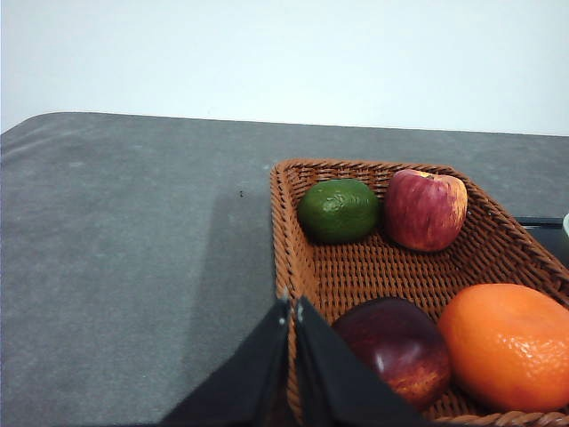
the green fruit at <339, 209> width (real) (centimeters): 7
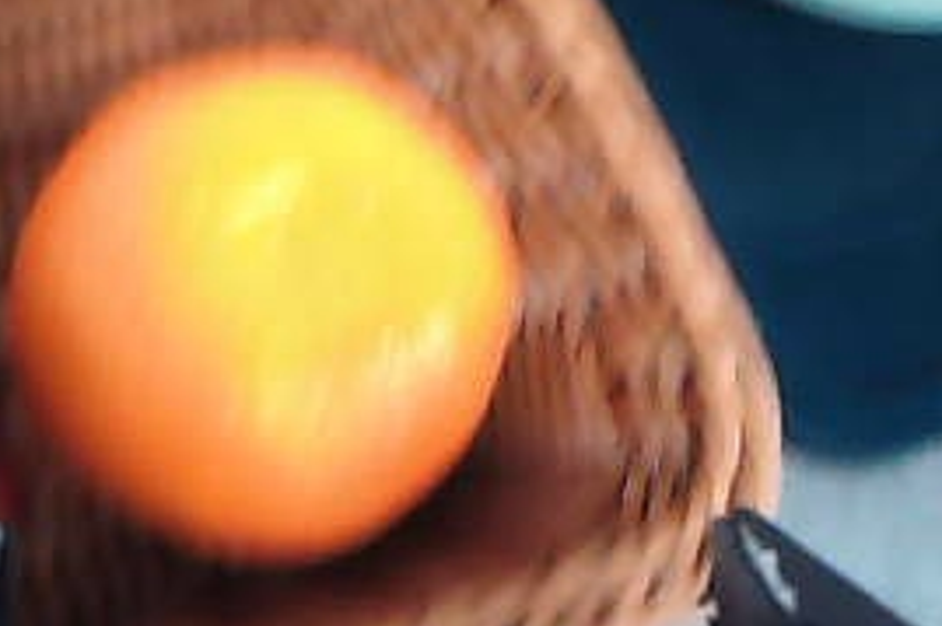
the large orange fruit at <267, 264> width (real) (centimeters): 8
